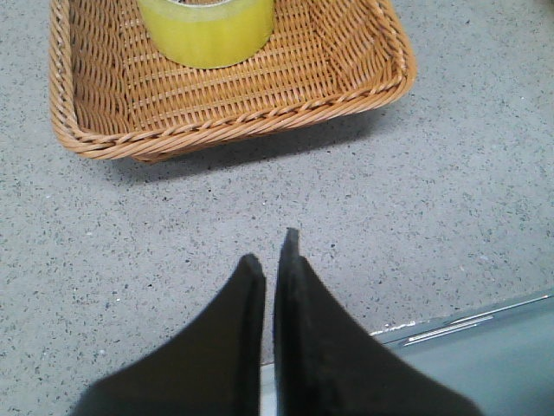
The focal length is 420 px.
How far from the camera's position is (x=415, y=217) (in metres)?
0.31

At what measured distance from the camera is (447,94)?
1.187 ft

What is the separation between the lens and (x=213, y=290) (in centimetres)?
28.8

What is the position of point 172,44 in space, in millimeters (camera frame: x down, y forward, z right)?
(-115, 339, -84)

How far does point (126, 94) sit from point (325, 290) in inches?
12.02

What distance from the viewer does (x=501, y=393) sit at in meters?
0.26

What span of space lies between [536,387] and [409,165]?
16.6 cm

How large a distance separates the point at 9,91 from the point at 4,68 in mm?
28

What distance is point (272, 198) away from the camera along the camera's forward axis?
1.046ft

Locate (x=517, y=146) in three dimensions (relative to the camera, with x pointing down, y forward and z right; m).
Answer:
(-0.034, 0.339, 0.190)

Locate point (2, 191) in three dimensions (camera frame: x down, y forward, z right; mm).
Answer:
(2, 321, -207)

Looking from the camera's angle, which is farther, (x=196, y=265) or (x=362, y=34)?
(x=362, y=34)

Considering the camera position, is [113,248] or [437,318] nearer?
[437,318]

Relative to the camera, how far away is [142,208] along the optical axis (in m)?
0.32

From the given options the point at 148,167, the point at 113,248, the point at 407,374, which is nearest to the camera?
the point at 407,374

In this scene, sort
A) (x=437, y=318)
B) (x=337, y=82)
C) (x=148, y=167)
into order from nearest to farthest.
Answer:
(x=437, y=318) → (x=148, y=167) → (x=337, y=82)

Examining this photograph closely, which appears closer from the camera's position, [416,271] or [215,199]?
[416,271]

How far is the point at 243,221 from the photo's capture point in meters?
0.31

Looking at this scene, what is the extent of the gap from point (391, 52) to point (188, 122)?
16.0 cm

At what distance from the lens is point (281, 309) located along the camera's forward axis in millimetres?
96

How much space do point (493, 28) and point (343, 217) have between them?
0.24 meters

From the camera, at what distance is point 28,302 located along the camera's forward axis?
0.28m

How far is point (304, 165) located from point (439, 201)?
0.10 meters
